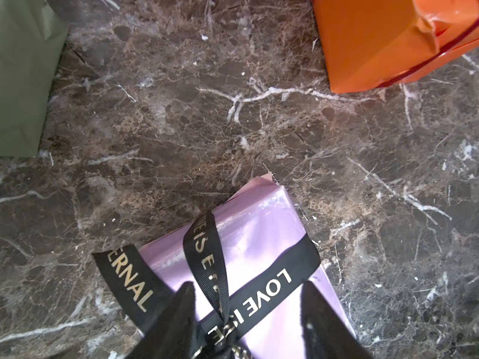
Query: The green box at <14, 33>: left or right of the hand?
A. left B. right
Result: A. left
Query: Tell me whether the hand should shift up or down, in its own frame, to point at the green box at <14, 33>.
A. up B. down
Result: A. up
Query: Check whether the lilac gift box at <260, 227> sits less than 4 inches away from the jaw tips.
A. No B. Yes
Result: B. Yes
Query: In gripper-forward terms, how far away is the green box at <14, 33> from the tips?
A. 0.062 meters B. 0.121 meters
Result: B. 0.121 meters
